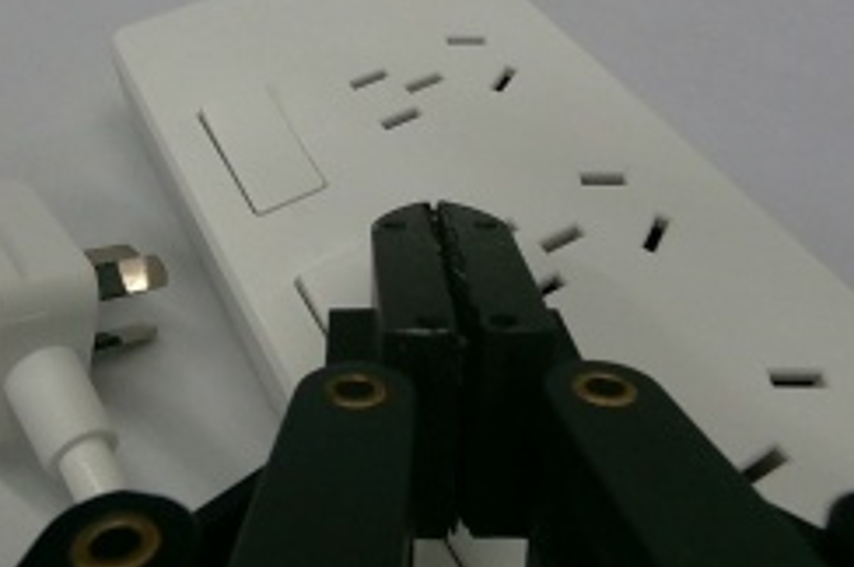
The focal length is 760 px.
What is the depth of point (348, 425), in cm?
6.7
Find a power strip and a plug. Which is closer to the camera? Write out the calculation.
Power strip: at (369, 85), depth ≈ 14.8 cm
Plug: at (15, 292), depth ≈ 10.7 cm
Comparison: 10.7 < 14.8
Closer to the camera: plug
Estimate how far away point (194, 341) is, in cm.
14.3
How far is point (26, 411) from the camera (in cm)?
10.8
